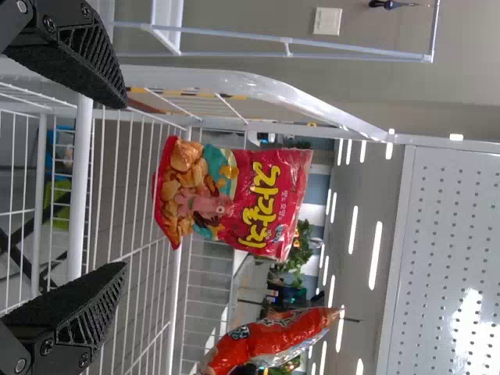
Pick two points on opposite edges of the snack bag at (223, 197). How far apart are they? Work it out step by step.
True size ≈ 20.8 cm
Edge pixels: (157, 190), (300, 206)
Size in the image = √((300 − 157)² + (206 − 190)²) = 144 px
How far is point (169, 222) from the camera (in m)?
0.421
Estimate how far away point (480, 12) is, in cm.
131.6
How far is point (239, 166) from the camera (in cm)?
42.1
